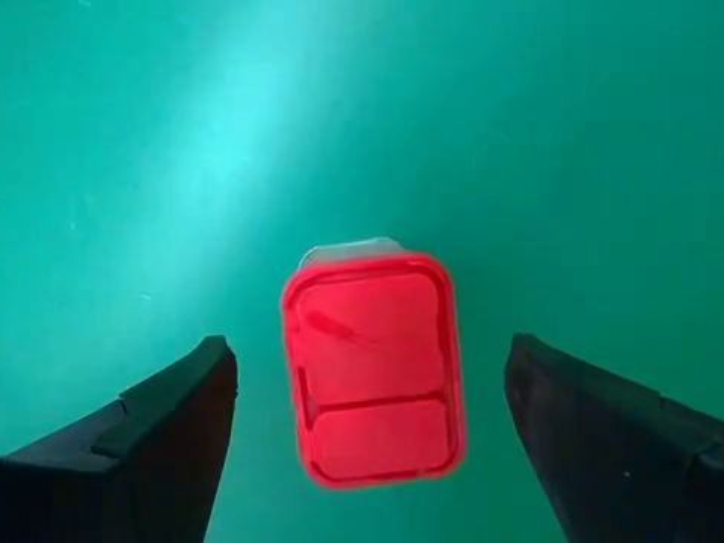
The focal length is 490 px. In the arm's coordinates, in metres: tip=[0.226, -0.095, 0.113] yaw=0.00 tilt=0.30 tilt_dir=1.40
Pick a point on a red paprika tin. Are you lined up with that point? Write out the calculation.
Red paprika tin: pixel (374, 374)
Where the gripper would land: (354, 337)
Offset right in the picture ≈ 0.006 m
Offset up in the picture ≈ -0.011 m
Picture right, in the arm's axes = (cos(yaw), sin(yaw)) = (cos(0.00), sin(0.00)) = (1.000, 0.000)
Picture up, in the arm's axes = (-sin(yaw), cos(yaw)) = (0.000, 1.000)
Move = offset right * picture right + offset up * picture up = 0.006 * (1.000, 0.000) + (-0.011) * (0.000, 1.000) = (0.006, -0.011) m
New position = tip + move = (0.226, -0.095) + (0.006, -0.011) = (0.232, -0.106) m
Distance to move = sqrt(0.006^2 + (-0.011)^2) = 0.013 m
Lined up (within 0.02 m)? 0.013 < 0.02, so yes
